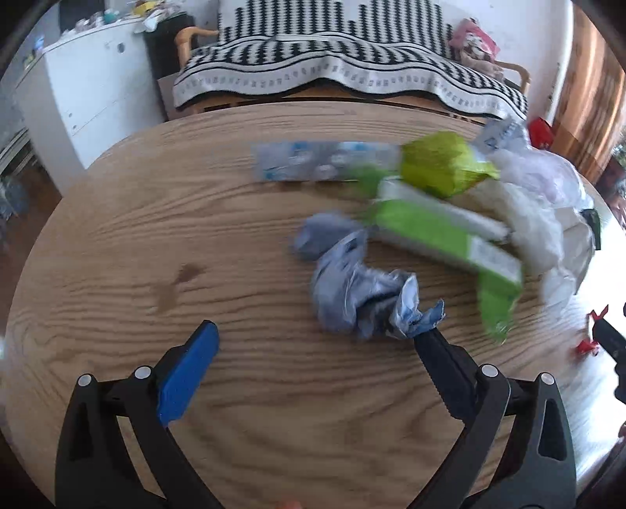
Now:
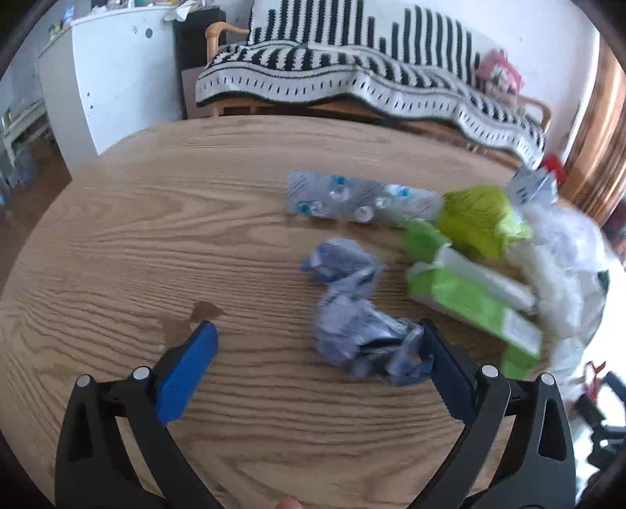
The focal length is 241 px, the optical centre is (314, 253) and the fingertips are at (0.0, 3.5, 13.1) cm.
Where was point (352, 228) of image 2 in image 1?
[320, 187]
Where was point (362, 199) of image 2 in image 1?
[324, 159]
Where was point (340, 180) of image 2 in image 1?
[298, 145]
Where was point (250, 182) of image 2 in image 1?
[226, 163]
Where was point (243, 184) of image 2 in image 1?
[220, 165]
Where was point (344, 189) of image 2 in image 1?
[306, 153]
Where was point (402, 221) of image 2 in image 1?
[364, 174]
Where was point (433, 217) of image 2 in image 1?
[393, 167]
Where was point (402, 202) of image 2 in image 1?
[361, 157]
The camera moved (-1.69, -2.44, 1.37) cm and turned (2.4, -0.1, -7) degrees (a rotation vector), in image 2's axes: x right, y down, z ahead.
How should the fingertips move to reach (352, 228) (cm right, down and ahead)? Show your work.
Match in image 1: (320, 187)
Lens distortion: small
Corrected for the turn = (320, 187) rotated by (-2.4, 0.1, 7) degrees = (328, 199)
Disparity in y = 199 - 228 = -29 px
Pixels from centre = 199 - 253 = -54 px
Depth = (focal length * move down - pixels from centre * move ahead) / disparity = (241 * (-2.44) - (-54) * 1.37) / (-29) = (-588.04 - (-73.98)) / (-29) = -514.06 / (-29) = 17.7 cm
Right of the camera = (x - centre x) * depth / focal length = (352 - 314) * 17.7 / 241 = 2.8 cm
Down from the camera = (y - centre y) * depth / focal length = (228 - 253) * 17.7 / 241 = -1.8 cm
Offset = (right, down, depth) - fingertips = (2.8, -1.8, 17.7) - (0.0, 3.5, 13.1) = (2.8, -5.3, 4.6) cm
Would closing now pinch that exact spot? no
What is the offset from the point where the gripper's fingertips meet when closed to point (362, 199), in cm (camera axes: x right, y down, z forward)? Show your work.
Match in image 1: (324, 159)
Lens distortion: small
Corrected for the turn = (324, 159) rotated by (-2.4, 0.1, 7) degrees = (335, 172)
Disparity in x = 335 - 362 = -27 px
Pixels from centre = 335 - 314 = 21 px
Depth = (focal length * move right - pixels from centre * move ahead) / disparity = (241 * (-1.69) - 21 * 1.37) / (-27) = (-407.29 - 28.77) / (-27) = -436.06 / (-27) = 16.2 cm
Right of the camera = (x - centre x) * depth / focal length = (362 - 314) * 16.2 / 241 = 3.2 cm
Down from the camera = (y - centre y) * depth / focal length = (199 - 253) * 16.2 / 241 = -3.6 cm
Offset = (right, down, depth) - fingertips = (3.2, -3.6, 16.2) - (0.0, 3.5, 13.1) = (3.2, -7.1, 3.1) cm
Would closing now pinch that exact spot? no
